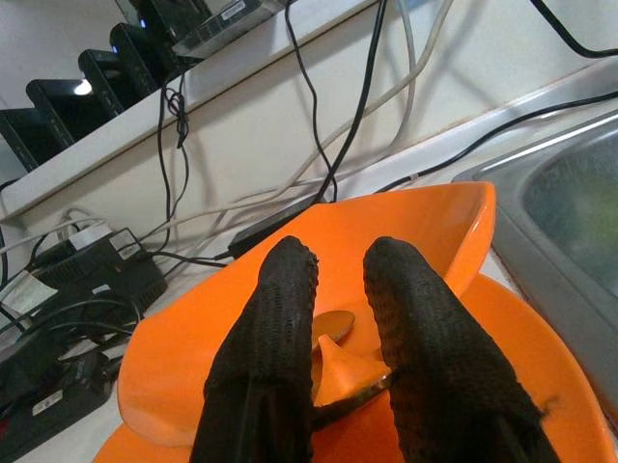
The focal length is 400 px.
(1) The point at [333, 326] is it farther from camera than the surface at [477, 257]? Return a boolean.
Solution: true
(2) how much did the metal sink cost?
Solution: i can't tell the sink's price from the photo.
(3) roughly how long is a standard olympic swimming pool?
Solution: 50 metres
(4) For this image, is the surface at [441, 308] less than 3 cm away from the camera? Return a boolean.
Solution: false
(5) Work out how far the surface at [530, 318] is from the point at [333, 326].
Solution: Somewhere around 11.7 cm.
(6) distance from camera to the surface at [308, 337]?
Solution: Around 7.0 cm.
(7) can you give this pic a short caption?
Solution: a robot gripper reaches over bright orange dishes on a counter cluttered with cables.
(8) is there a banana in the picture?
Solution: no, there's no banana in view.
